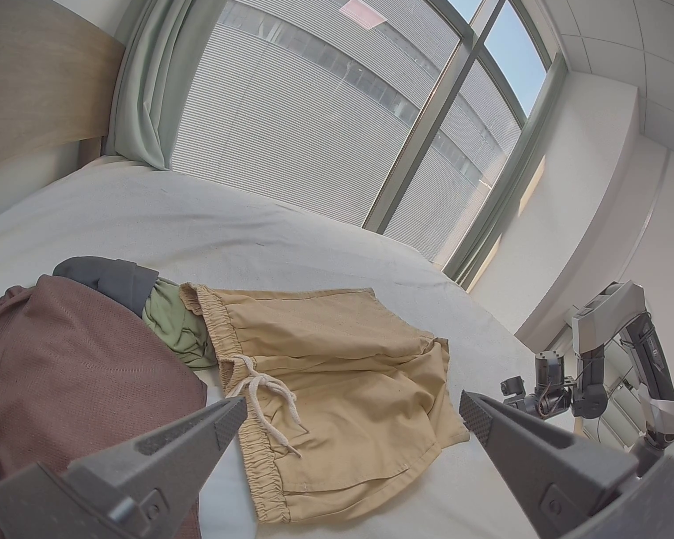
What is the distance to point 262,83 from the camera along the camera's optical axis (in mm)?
924

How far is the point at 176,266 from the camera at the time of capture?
366mm

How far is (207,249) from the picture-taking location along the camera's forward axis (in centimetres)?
46.0

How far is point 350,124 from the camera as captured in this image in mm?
1228

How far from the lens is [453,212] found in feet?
5.983

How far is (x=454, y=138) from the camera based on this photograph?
1.426 meters

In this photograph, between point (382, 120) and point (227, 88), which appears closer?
point (227, 88)

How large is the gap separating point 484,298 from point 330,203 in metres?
1.625

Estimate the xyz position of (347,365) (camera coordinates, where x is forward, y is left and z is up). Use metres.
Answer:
(0.314, -0.015, -0.138)

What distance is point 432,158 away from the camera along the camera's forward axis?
4.742 feet

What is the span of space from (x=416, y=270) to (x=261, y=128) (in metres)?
1.078

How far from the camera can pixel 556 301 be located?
5.576ft

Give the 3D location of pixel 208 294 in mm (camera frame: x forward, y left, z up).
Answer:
(272, 166, -30)

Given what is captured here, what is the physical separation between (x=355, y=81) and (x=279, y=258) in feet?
3.872

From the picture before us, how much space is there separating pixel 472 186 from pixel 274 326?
2101 mm

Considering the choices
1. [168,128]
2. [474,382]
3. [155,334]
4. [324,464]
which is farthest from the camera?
[168,128]

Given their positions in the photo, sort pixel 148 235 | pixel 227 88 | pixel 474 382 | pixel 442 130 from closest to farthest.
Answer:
pixel 148 235 < pixel 474 382 < pixel 227 88 < pixel 442 130

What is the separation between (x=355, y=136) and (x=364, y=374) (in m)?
1.360

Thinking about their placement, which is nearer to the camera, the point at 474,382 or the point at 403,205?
the point at 474,382

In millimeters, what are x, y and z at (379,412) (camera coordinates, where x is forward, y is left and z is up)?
(284, -59, -201)

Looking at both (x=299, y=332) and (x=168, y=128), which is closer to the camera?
(x=299, y=332)

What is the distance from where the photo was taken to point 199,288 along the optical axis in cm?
27.0

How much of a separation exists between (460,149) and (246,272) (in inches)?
70.35
